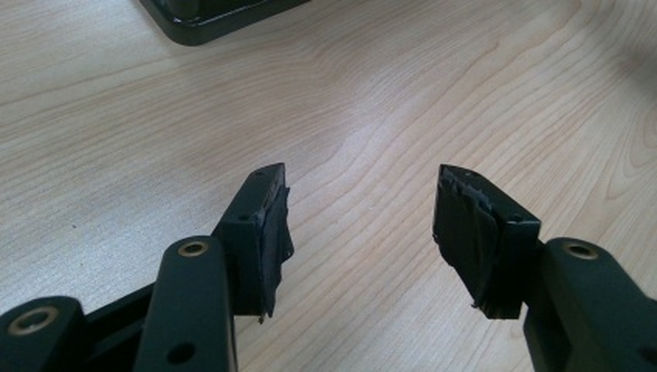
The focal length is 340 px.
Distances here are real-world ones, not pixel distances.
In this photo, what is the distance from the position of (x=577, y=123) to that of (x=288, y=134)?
0.21 m

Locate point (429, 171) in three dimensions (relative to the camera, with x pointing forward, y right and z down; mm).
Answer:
(186, 56, -8)

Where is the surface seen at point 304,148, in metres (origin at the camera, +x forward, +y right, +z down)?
(0.167, -0.012, -0.019)

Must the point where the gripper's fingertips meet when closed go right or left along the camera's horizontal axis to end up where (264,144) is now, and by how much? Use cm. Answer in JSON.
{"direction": "left", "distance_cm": 4.1}

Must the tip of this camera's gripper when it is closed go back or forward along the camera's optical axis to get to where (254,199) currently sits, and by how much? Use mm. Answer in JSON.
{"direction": "back", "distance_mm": 27}

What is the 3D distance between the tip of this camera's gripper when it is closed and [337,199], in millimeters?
52

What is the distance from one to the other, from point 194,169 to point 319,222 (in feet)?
0.20

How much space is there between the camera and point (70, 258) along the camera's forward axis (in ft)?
0.40

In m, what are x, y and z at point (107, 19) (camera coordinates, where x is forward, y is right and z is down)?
(0.158, -0.105, -0.079)

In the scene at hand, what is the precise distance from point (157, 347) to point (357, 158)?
0.14 meters

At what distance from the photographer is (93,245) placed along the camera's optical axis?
12.7 centimetres

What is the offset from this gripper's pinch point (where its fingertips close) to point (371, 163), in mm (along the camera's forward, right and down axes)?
(64, 12, -14)

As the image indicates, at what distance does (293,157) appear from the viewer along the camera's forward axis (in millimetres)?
164

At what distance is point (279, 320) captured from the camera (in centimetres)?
13.8

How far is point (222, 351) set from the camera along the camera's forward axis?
49mm

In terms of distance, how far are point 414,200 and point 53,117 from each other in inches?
6.57

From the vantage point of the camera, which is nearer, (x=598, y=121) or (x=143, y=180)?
(x=143, y=180)

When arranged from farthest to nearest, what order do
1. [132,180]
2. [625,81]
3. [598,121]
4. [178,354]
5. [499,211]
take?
[625,81], [598,121], [132,180], [499,211], [178,354]

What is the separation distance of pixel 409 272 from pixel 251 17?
0.507 feet

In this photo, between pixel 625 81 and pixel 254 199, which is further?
pixel 625 81

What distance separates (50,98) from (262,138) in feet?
0.29

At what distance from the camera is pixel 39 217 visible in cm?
12.4

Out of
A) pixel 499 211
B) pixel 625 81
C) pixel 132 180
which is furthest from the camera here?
pixel 625 81

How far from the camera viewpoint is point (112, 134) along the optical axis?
0.14 meters

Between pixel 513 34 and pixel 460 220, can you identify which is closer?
pixel 460 220

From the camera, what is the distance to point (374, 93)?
0.630ft

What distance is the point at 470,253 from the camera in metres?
0.08
